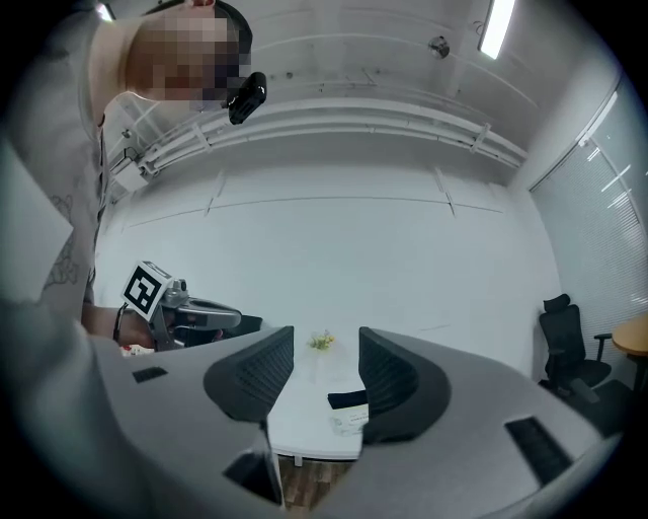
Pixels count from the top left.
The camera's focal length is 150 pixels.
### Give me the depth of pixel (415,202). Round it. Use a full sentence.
In this image, the depth of pixel (415,202) is roughly 1.18 m.

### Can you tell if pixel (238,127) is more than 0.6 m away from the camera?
Yes.

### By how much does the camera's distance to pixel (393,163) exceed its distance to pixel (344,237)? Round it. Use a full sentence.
Subtracting the depth of pixel (344,237) from that of pixel (393,163) gives 0.24 m.

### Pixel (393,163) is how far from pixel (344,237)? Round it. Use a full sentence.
Pixel (393,163) lies at a distance from pixel (344,237) of about 1.02 m.

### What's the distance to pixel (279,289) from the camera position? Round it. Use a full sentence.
The depth of pixel (279,289) is 1.02 m.

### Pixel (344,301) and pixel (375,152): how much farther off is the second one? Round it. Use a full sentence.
Pixel (375,152) is more remote from the camera than pixel (344,301) by 0.46 m.

